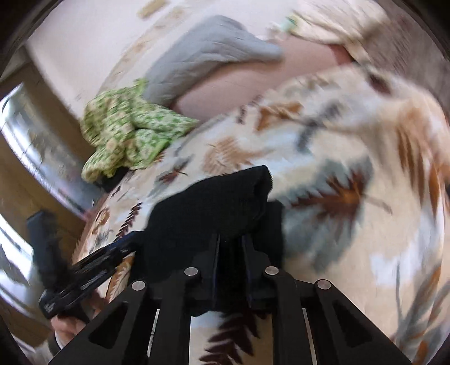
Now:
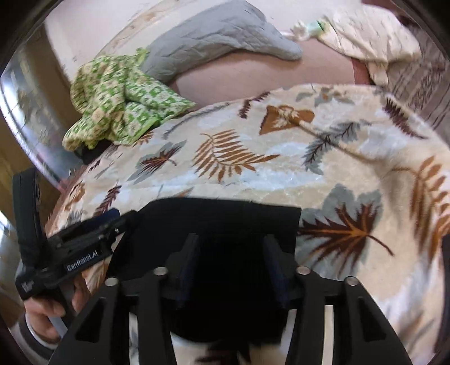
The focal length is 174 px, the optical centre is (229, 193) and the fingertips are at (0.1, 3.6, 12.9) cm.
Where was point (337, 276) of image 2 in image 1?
[336, 241]
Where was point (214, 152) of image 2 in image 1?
[217, 158]
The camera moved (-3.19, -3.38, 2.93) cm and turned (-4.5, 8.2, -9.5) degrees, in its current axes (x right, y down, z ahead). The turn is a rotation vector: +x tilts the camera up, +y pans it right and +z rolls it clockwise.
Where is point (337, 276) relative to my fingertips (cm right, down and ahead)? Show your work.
Match in image 1: (336, 241)
Lens distortion: too large to triangulate
Depth by eye ≈ 13.0 cm
Right of the camera ≈ 10.5 cm
Down from the camera ≈ 8.1 cm
From the fingertips = (right, down, depth) − fingertips = (10.5, 8.1, 13.0) − (0.1, 3.6, 12.9) = (10.4, 4.5, 0.1) cm
Between the fingers? no
